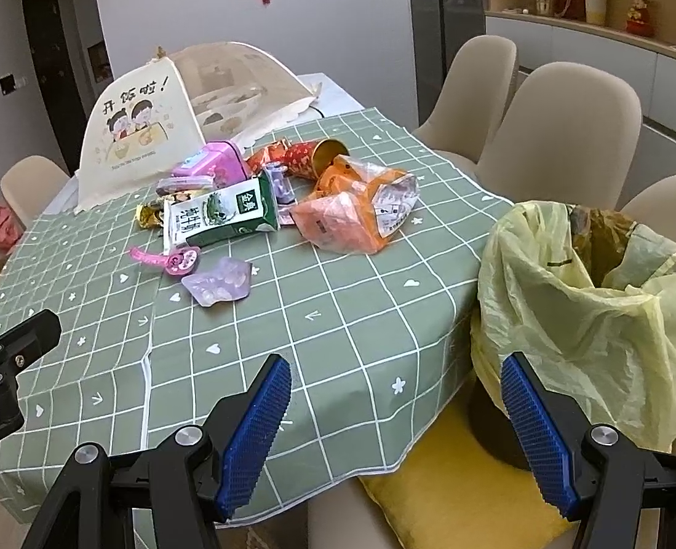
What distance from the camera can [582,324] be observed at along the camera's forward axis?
244mm

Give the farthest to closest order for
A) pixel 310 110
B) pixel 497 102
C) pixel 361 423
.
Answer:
pixel 497 102
pixel 310 110
pixel 361 423

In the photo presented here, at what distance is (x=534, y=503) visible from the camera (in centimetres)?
36.0

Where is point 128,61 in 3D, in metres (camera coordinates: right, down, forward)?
(-1.278, -1.207, 1.724)

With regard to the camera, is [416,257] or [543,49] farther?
[543,49]

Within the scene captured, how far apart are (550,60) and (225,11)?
1.716m

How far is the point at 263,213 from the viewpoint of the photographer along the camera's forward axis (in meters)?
0.450

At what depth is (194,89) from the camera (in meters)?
0.935

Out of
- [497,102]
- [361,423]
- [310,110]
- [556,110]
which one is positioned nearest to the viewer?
[361,423]

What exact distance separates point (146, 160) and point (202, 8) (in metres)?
1.612

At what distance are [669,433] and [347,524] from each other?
0.449 metres

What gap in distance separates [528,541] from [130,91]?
1057mm

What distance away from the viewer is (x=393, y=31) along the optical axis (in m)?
1.907

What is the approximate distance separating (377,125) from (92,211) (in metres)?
0.623

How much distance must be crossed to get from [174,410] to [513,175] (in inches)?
35.04

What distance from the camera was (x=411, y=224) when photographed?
44.0 centimetres

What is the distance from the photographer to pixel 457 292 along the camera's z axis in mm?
343

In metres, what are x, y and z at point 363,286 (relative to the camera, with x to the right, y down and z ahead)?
(0.025, 0.012, 0.372)

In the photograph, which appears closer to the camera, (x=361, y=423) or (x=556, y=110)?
(x=361, y=423)

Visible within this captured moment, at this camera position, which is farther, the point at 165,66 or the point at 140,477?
the point at 165,66

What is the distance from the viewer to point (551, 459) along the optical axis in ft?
0.231

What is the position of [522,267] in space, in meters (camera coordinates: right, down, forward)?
(0.148, -0.005, 0.281)

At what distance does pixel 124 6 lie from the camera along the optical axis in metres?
1.516
